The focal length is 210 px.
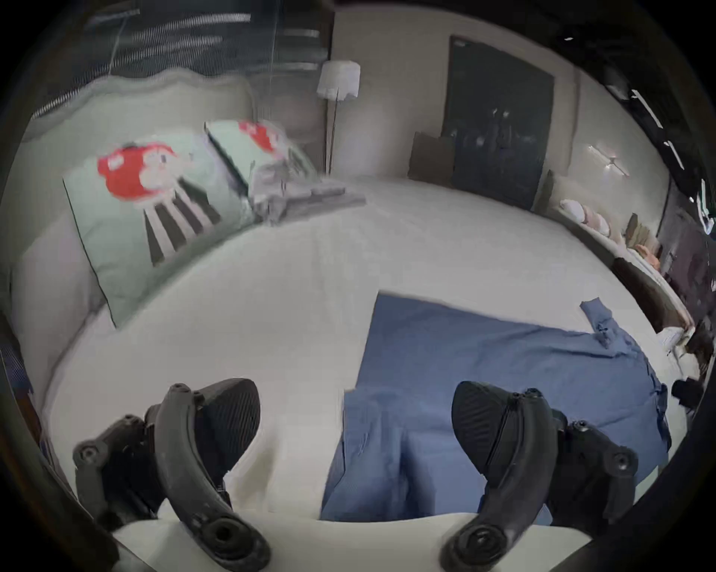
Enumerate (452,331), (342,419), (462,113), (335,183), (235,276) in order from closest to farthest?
1. (342,419)
2. (452,331)
3. (235,276)
4. (335,183)
5. (462,113)

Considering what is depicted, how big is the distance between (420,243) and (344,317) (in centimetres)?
26.2

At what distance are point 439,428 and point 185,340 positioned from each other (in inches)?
12.20

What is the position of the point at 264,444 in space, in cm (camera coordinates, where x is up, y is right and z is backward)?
(-14.0, -8.2, -13.9)

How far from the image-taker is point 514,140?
67.14 inches

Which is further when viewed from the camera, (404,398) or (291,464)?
(404,398)

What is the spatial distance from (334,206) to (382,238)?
0.23 metres

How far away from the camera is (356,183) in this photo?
0.89m

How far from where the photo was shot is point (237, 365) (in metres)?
0.20

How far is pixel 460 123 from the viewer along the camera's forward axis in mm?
1793

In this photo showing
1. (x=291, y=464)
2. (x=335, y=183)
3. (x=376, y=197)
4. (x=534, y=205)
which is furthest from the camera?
(x=534, y=205)

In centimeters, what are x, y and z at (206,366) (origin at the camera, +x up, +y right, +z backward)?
(-9.2, -17.4, -19.1)

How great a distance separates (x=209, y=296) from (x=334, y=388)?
241mm

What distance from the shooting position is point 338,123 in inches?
80.09

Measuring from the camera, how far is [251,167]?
538 mm

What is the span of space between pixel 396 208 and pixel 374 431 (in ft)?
1.97

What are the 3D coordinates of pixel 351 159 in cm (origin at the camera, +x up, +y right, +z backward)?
(152.1, -8.3, -226.5)

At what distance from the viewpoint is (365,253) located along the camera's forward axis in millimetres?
391

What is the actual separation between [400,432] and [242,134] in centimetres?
88.9

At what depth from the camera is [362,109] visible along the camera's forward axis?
189.5cm

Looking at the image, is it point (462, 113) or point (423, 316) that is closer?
point (423, 316)

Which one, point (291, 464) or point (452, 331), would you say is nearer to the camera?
point (291, 464)

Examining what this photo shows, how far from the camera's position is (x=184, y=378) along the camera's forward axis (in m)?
0.17
